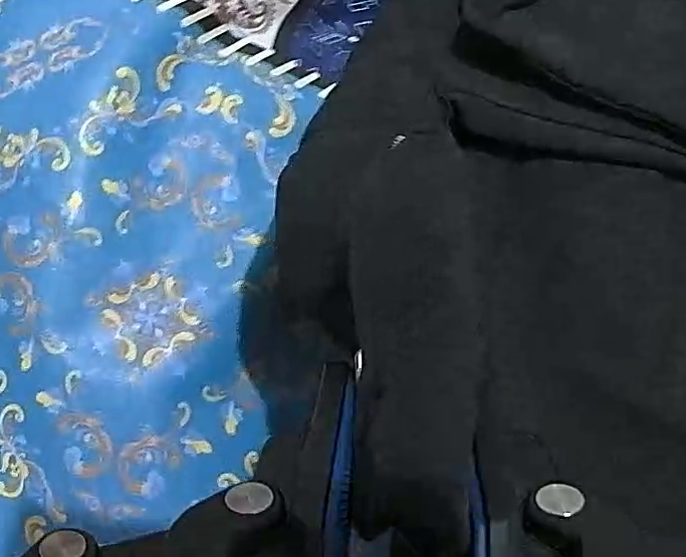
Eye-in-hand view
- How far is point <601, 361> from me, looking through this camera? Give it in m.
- 0.183 meters
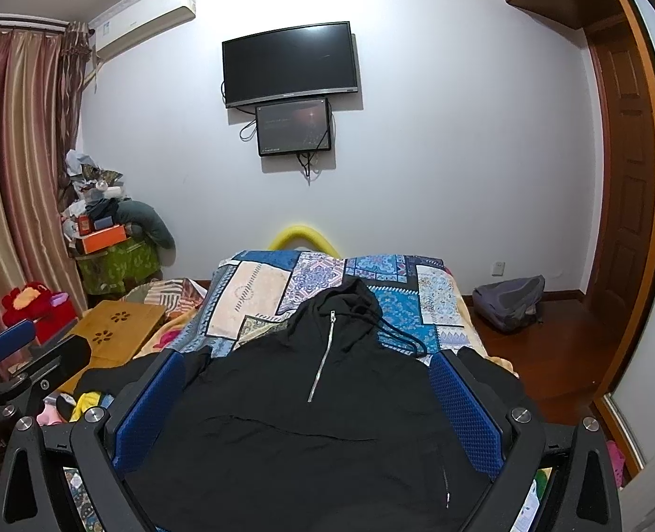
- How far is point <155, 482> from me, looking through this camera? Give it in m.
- 0.263 meters
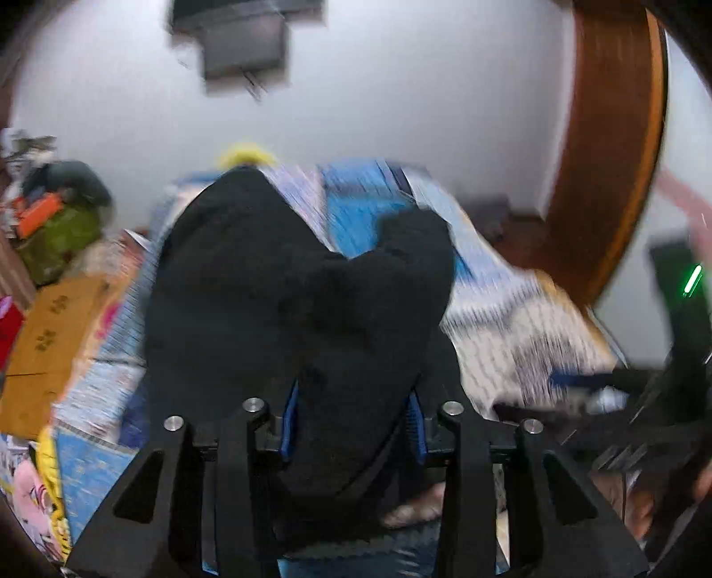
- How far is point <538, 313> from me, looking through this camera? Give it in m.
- 0.320 meters
